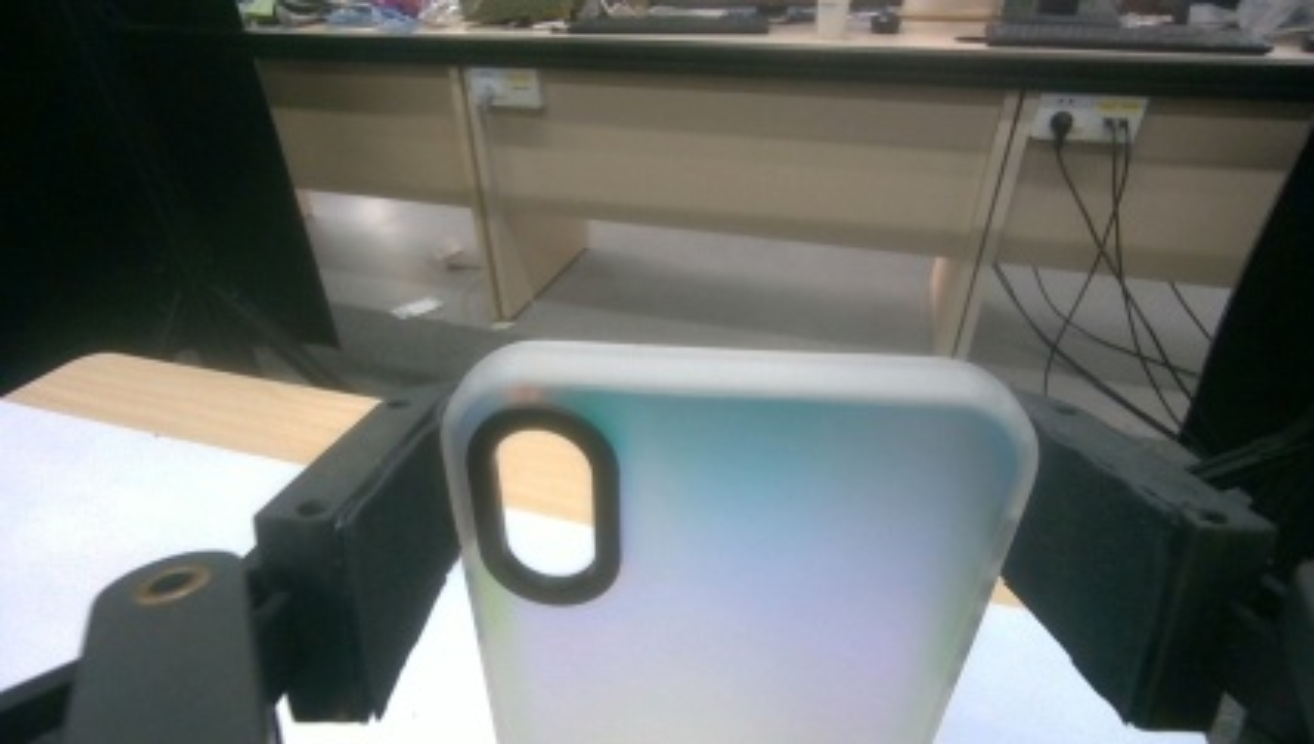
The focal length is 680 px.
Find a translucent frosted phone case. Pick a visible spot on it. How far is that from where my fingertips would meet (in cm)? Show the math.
Where the fingertips would meet: pixel (710, 412), depth ≈ 11.2 cm
Translucent frosted phone case: pixel (813, 475), depth ≈ 7.7 cm
Ahead = object depth − fingertip depth = 7.7 − 11.2 = -3.5 cm
Right of the fingertips ≈ 0.9 cm
Down from the fingertips ≈ 0.5 cm
Total distance = √(ahead² + right² + down²) = √((-3.5)² + 0.9² + 0.5²) = 3.6 cm
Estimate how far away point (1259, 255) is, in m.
1.004
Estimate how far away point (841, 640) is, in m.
0.088
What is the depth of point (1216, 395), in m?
1.134
